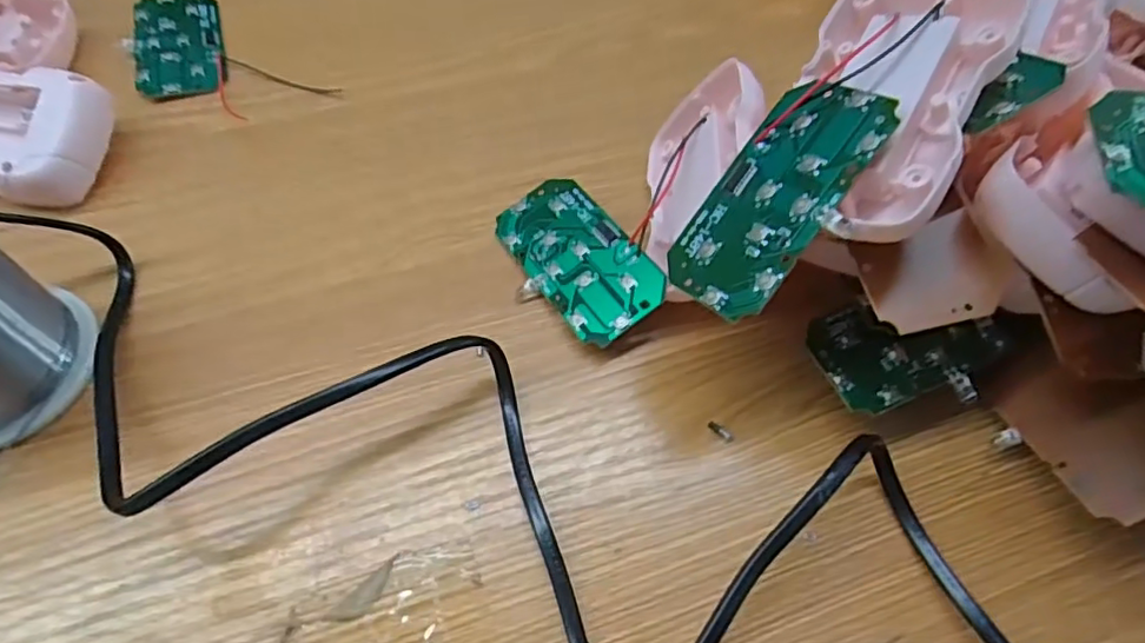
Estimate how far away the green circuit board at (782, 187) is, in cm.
19.4
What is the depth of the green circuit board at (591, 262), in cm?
25.0
